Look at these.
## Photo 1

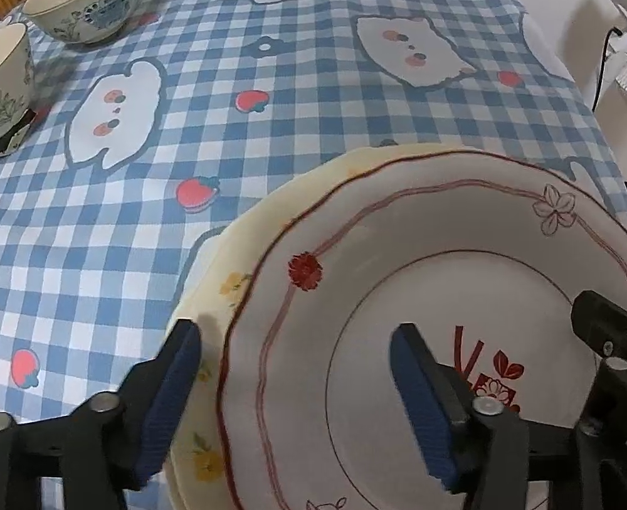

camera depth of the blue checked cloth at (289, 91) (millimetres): 236
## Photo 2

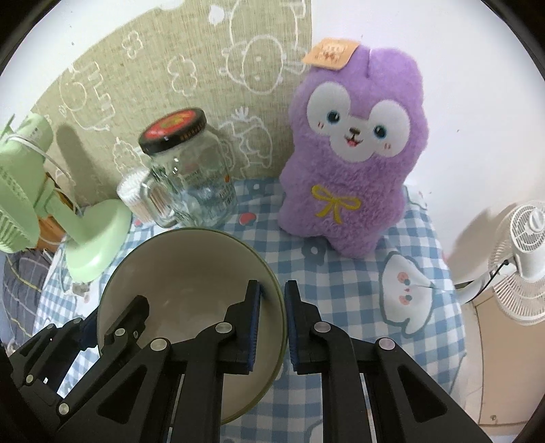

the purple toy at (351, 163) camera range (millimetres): 152
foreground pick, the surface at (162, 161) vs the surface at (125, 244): surface at (162, 161)
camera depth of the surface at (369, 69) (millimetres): 127
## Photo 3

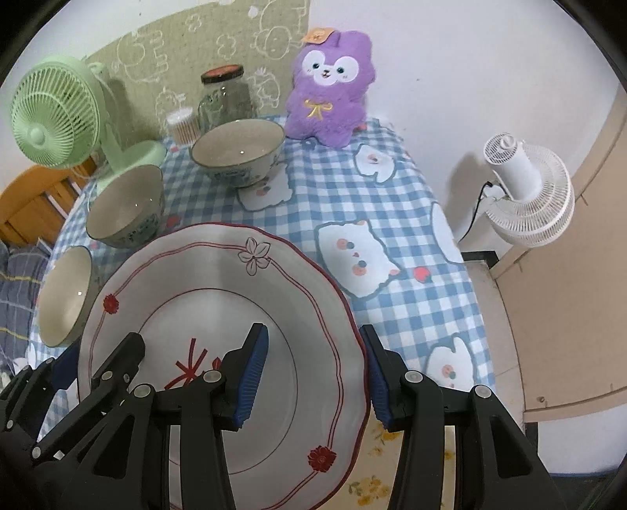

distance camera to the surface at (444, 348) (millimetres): 216
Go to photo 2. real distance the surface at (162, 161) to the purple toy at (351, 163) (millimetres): 166
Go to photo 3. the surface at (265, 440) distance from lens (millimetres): 102
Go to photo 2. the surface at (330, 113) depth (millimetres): 145
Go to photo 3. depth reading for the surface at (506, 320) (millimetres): 959
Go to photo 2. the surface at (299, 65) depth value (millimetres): 167
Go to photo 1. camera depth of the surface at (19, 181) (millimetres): 215
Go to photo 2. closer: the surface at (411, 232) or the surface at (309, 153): surface at (309, 153)
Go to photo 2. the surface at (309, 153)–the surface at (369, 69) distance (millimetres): 102
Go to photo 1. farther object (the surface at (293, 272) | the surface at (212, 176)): surface at (212, 176)
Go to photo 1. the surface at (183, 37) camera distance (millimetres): 273
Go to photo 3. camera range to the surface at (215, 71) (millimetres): 265
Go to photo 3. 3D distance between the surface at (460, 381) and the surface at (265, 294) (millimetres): 218
